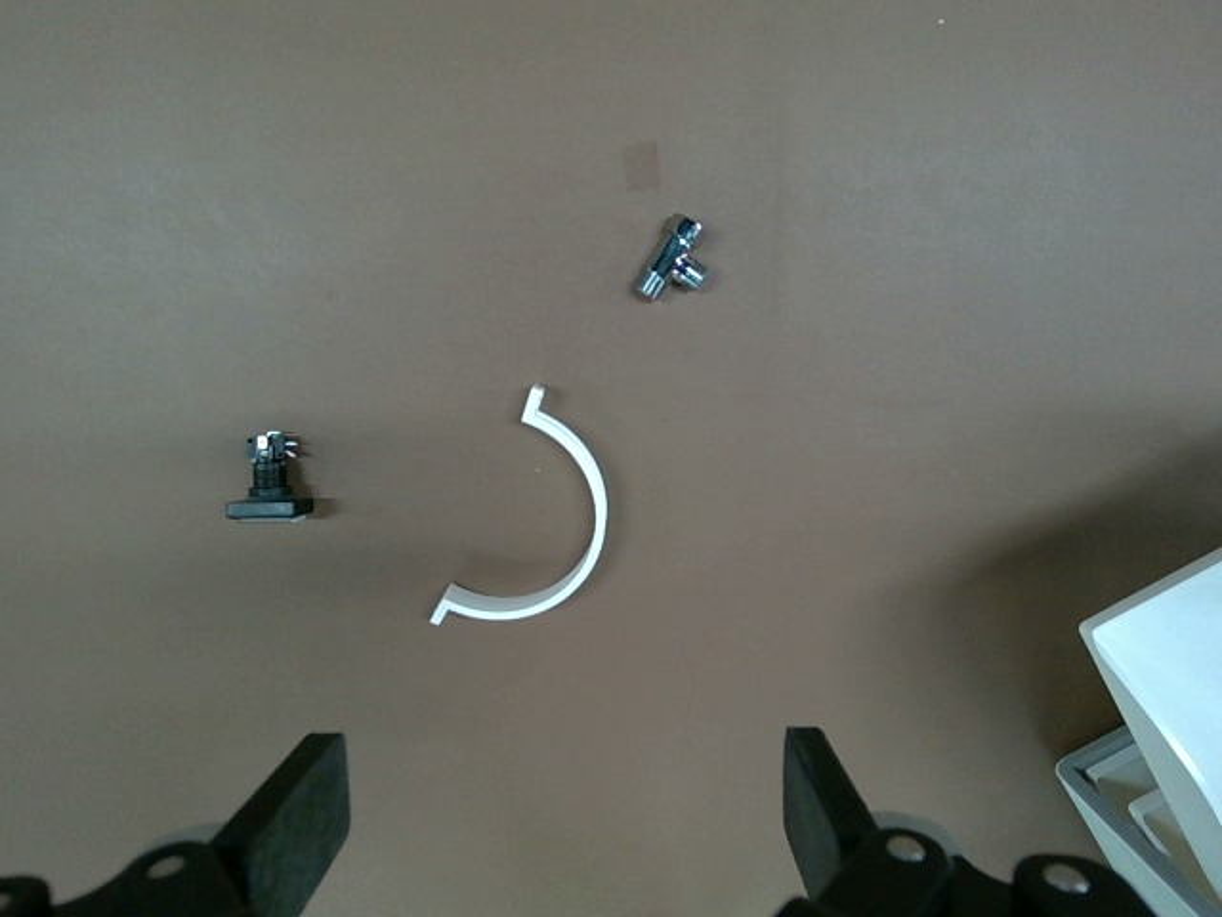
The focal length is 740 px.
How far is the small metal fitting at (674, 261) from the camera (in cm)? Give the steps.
True size ≈ 3.8 cm
Endpoints: (653, 251), (703, 276)
Size in the image = √((703 − 653)² + (276 − 251)²) = 56 px
Depth = focal length × true size ÷ size in the image = 740 × 3.8 ÷ 56 = 50.2 cm
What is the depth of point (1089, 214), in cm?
50.1
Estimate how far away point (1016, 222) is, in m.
0.503
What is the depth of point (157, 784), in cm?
60.8
